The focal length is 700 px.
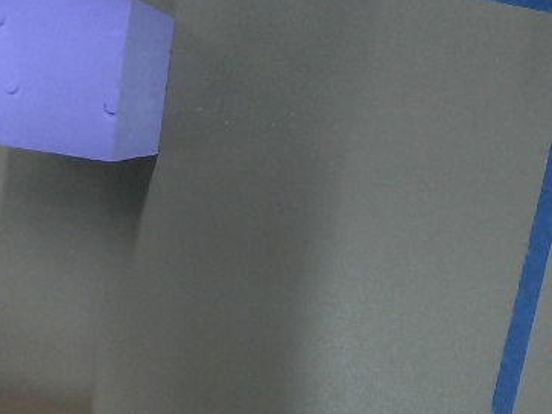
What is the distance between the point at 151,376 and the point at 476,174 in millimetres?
174

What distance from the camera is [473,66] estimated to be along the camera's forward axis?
29.8cm

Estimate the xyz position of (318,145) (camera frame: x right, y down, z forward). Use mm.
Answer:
(19, -27, 309)

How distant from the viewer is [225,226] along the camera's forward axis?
0.32 m

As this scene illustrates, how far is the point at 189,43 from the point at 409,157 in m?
0.11

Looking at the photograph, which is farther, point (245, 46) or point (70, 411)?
point (70, 411)

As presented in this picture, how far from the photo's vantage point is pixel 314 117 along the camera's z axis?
30.8cm

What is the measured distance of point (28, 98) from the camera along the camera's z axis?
0.26 m

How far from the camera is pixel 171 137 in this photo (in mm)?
316

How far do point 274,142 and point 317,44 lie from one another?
47 millimetres

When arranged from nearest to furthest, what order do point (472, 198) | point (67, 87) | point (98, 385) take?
point (67, 87) → point (472, 198) → point (98, 385)

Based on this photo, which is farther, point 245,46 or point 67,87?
point 245,46

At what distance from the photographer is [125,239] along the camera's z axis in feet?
1.06

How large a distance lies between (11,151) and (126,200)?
56mm

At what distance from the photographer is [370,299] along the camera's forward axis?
12.44 inches

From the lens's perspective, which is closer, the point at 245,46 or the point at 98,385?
the point at 245,46

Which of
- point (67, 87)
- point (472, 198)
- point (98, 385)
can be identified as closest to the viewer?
point (67, 87)

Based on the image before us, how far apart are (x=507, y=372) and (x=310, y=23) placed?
17.9 centimetres

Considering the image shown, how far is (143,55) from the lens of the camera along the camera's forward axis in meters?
0.28

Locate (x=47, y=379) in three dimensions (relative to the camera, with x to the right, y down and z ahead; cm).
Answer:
(-10.4, 7.9, 33.7)

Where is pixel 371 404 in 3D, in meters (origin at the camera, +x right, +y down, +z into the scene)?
(0.044, 0.089, 0.322)

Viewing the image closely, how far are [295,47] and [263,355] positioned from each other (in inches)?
5.47

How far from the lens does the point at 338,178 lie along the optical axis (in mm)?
310
